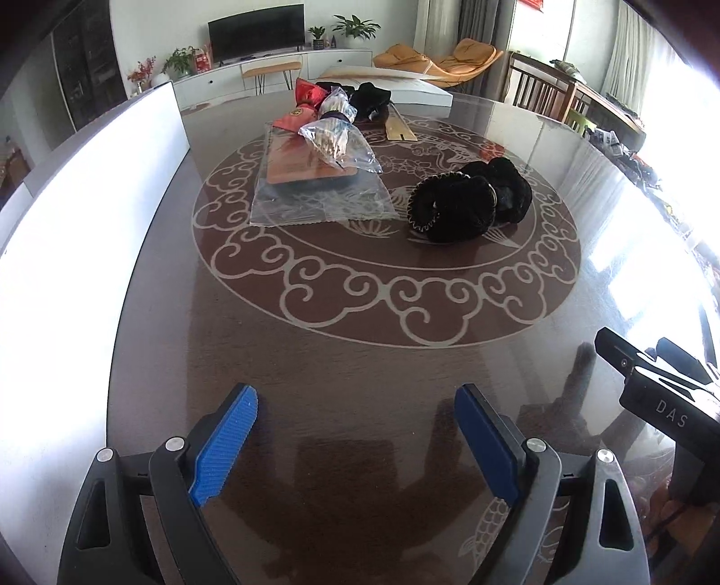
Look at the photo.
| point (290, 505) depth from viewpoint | 9.6 cm |
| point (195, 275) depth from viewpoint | 15.6 cm |
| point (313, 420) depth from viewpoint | 11.6 cm |
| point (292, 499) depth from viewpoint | 9.7 cm |
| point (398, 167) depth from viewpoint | 22.2 cm |
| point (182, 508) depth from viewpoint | 4.4 cm |
